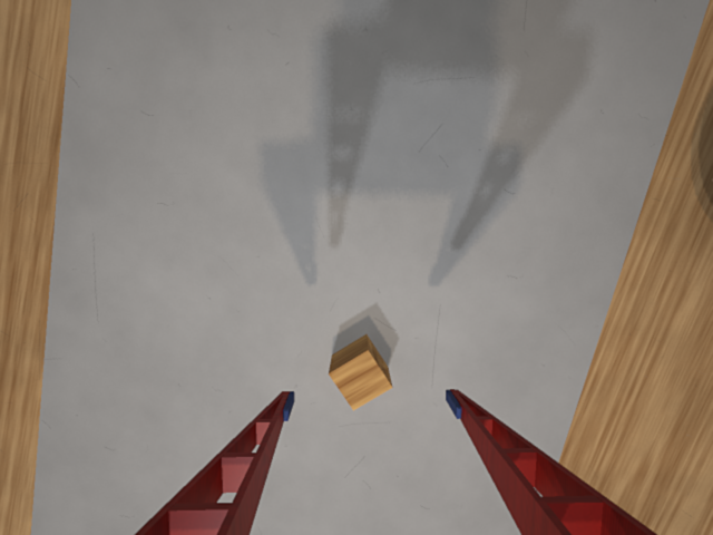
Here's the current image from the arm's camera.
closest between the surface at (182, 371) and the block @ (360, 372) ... the block @ (360, 372)
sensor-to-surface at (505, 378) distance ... 237 millimetres
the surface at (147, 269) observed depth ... 225 millimetres
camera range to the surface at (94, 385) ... 238 millimetres
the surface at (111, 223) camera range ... 221 millimetres
